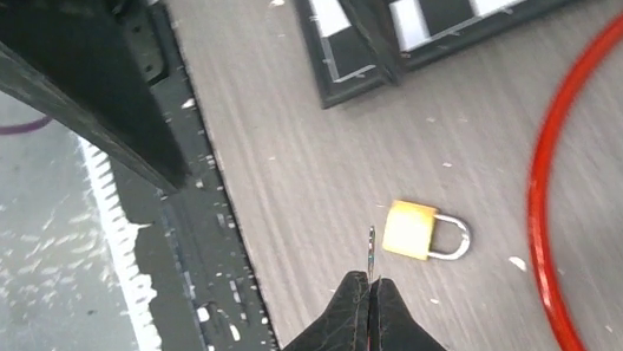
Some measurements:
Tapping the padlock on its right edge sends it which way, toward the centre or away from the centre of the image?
Toward the centre

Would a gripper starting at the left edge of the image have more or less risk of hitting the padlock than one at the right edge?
Less

